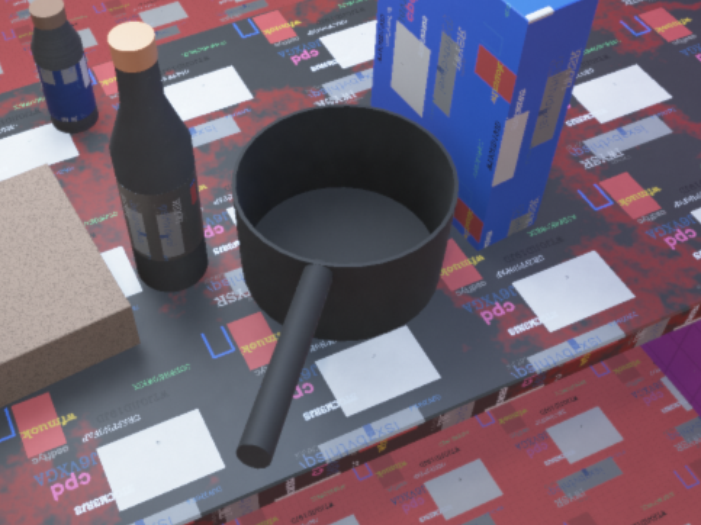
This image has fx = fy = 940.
Along the camera's viewing axis, the spot at pixel (430, 173) is 76.6 centimetres out.
Along the camera's viewing axis, the bottle at pixel (61, 67) is 81.3 centimetres out.
Along the camera's viewing axis, the spot at pixel (671, 519) is 132.2 centimetres out.
Along the camera's viewing axis, the spot at pixel (558, 271) is 78.5 centimetres out.
Along the camera's viewing axis, the pot at pixel (337, 215) is 81.1 centimetres out.
Along the camera's viewing axis, the spot at pixel (309, 319) is 61.9 centimetres out.
The actual distance between the pot at pixel (337, 215) and the bottle at pixel (61, 67) is close to 27.6 centimetres.
